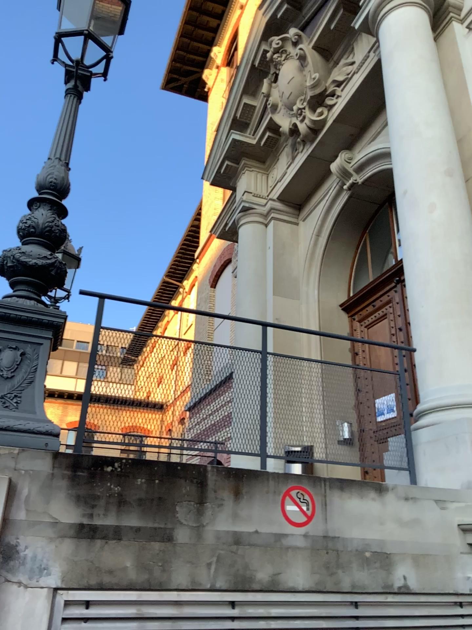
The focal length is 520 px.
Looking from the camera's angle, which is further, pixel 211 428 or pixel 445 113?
pixel 445 113

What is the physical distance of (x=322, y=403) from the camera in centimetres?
341

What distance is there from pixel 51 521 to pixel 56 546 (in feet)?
0.33

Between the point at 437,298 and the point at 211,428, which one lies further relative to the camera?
the point at 437,298

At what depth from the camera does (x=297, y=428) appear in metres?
3.29

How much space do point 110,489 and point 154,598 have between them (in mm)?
506

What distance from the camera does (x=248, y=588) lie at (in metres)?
2.44

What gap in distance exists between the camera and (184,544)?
2398 millimetres

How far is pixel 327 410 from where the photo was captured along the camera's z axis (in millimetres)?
3404

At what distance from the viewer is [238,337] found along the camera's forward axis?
3371 mm

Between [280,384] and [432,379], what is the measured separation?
1.25 m

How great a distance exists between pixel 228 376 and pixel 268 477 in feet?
2.56

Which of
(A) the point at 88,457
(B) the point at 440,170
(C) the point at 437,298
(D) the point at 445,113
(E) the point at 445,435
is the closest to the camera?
(A) the point at 88,457

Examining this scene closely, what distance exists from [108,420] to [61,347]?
488mm

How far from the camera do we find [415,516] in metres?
2.85

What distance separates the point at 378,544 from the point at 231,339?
144 cm

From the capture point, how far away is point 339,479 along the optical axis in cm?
288

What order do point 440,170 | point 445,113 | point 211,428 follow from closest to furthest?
1. point 211,428
2. point 440,170
3. point 445,113

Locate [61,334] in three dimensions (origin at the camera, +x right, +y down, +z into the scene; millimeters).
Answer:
(-942, 143, 2820)

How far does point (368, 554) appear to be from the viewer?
8.81 feet

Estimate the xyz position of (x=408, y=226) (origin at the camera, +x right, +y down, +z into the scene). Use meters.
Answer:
(1.48, -0.70, 4.45)

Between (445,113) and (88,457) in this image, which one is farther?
(445,113)

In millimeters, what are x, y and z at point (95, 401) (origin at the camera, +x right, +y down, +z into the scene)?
(-775, 516, 2893)
